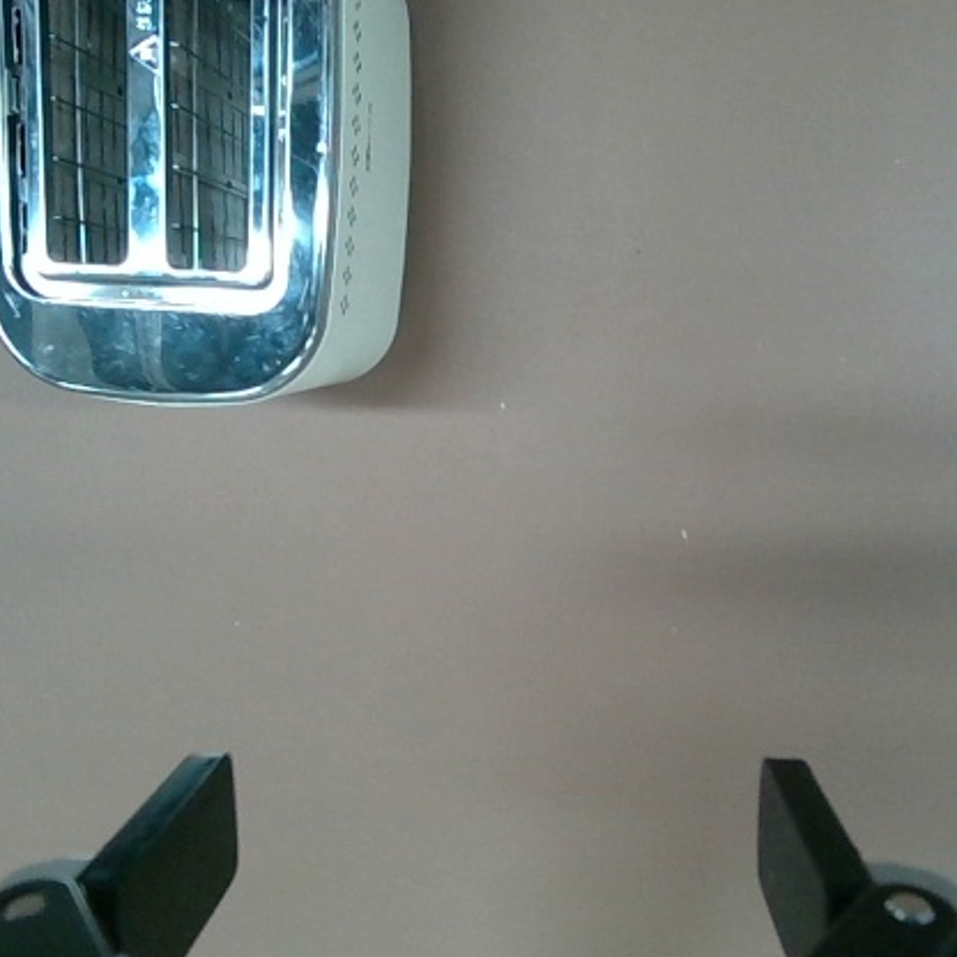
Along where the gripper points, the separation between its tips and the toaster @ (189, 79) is 0.244 metres.
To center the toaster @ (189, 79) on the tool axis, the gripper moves 0.150 metres left and 0.215 metres up.
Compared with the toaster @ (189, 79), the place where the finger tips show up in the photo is lower.
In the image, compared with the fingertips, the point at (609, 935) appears lower.
